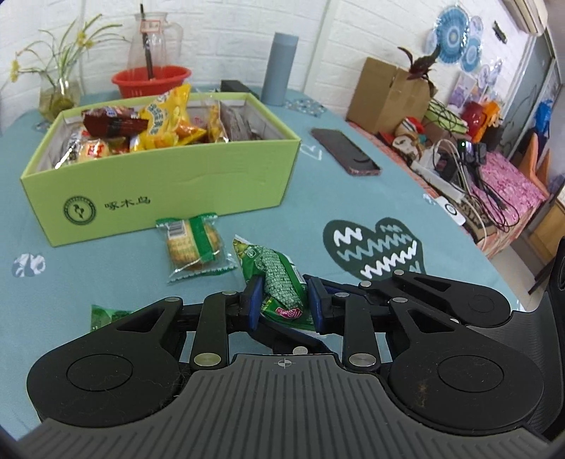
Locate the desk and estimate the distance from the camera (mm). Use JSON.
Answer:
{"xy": [106, 254], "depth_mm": 213}

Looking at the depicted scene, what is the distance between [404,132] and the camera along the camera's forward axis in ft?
2.715

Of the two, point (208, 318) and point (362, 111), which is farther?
point (362, 111)

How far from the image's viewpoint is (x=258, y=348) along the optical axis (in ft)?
0.624

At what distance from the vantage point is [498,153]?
1573mm

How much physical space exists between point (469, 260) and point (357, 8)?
799 millimetres

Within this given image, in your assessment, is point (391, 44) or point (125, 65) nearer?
point (125, 65)

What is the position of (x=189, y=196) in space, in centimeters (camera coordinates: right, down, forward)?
(-9.8, -2.4, 24.7)

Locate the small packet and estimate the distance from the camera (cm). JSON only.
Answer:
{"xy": [106, 316], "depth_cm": 15.4}

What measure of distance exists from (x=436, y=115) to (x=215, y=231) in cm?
100.2

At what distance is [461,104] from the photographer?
1166 millimetres

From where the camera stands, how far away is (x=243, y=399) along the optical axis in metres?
0.047

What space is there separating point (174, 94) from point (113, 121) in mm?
82

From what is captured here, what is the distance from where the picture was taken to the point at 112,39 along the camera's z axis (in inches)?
16.56

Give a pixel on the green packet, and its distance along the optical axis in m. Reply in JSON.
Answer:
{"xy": [283, 286], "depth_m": 0.141}

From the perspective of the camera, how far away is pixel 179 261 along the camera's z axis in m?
0.214

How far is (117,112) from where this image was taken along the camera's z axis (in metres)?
0.217

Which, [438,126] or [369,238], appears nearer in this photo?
[369,238]

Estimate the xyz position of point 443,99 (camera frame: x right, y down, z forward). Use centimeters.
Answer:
(80.4, -63.3, 108.6)

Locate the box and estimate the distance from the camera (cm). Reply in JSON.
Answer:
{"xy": [170, 194], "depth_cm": 23.5}

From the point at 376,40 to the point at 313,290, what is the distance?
3.122 ft
